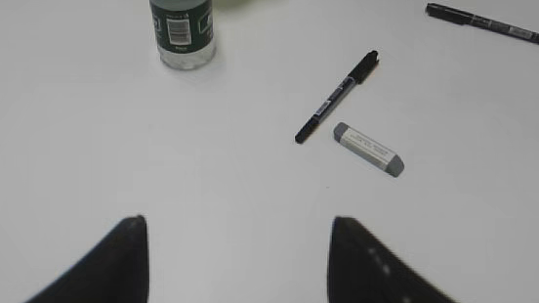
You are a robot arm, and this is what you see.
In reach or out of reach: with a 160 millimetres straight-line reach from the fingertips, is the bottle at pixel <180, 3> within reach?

No

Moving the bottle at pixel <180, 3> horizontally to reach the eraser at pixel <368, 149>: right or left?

Right

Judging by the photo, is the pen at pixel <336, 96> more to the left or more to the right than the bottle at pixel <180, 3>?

Right

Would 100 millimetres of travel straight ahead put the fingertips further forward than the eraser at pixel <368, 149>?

No

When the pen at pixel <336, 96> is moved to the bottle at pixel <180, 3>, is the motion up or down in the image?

Up

